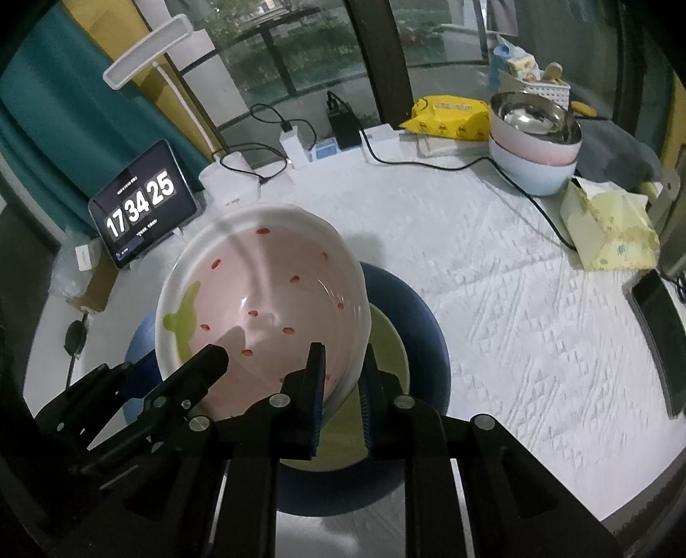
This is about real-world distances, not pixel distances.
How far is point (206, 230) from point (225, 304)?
1.98 inches

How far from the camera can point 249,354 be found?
0.16 metres

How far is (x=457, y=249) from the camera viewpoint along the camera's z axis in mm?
252

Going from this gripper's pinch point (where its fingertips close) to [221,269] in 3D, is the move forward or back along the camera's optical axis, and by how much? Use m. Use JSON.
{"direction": "forward", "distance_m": 0.022}

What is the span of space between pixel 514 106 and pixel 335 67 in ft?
5.78

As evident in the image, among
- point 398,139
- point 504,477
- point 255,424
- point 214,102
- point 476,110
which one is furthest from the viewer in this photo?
point 214,102

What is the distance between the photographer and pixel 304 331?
15.4cm

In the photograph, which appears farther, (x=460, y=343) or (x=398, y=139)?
(x=398, y=139)

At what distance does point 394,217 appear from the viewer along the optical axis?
0.30 m

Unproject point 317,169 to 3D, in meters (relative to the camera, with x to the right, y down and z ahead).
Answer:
(-0.035, -0.175, 0.391)

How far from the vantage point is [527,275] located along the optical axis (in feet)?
0.69

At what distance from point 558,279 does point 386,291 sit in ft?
0.62

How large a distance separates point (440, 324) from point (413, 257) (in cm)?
7.9

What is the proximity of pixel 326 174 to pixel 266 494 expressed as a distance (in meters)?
0.41

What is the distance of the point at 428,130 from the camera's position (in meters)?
0.33

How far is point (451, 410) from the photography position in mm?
174

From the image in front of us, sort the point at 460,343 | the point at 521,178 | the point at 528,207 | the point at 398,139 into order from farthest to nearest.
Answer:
the point at 398,139
the point at 528,207
the point at 521,178
the point at 460,343

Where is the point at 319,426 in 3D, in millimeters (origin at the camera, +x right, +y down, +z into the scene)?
(-6, 46, 75)

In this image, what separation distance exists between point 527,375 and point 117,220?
0.69 metres

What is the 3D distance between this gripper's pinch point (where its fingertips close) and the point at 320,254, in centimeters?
5.1

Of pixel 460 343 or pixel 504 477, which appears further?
pixel 460 343

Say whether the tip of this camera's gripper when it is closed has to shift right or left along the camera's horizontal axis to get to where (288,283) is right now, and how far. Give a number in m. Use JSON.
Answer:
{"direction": "left", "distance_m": 0.033}

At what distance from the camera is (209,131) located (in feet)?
1.22

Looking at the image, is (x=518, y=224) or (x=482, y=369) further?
(x=518, y=224)

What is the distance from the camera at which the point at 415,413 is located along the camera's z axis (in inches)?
2.89

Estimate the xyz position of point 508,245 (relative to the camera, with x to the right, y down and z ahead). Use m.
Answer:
(0.176, -0.036, 0.233)

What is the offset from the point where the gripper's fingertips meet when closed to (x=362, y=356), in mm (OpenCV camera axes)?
(8, -7, -31)
